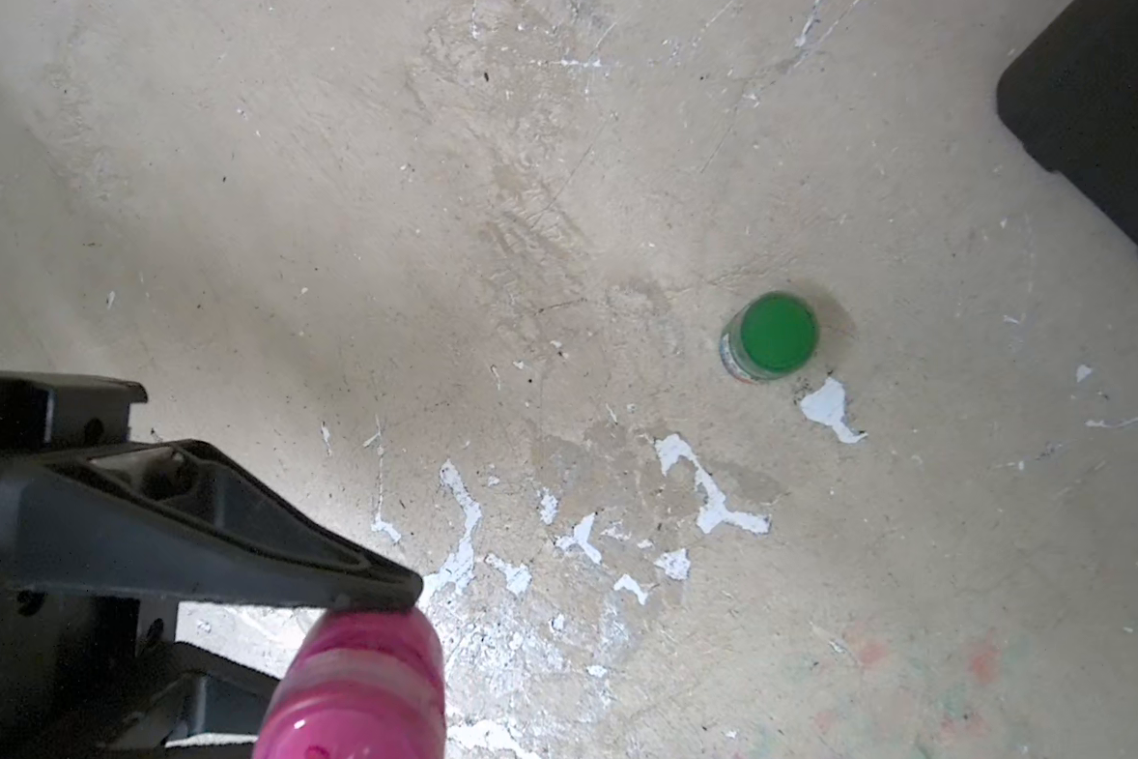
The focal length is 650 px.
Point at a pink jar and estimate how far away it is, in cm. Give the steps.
Pixel: (353, 732)
Endpoints: (259, 734), (445, 728)
Apparent span = sqrt((445 - 259)^2 + (734 - 728)^2) = 186 px
Real span: about 3.2 cm
Depth = focal length * real span / apparent span = 650 * 3.2 / 186 = 11.2 cm
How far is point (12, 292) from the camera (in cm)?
34.7
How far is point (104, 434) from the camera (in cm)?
16.0
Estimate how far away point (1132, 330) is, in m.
0.292
